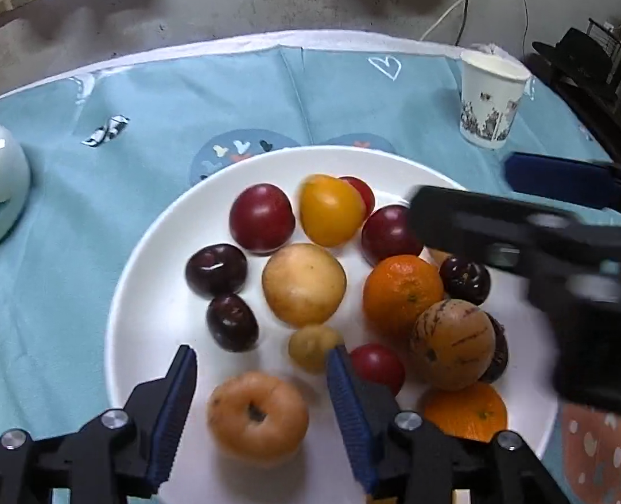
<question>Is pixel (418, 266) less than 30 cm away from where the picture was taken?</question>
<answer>yep</answer>
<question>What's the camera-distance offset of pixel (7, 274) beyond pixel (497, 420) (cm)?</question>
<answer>about 5.2 cm</answer>
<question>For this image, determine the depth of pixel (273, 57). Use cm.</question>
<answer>about 35.9 cm</answer>
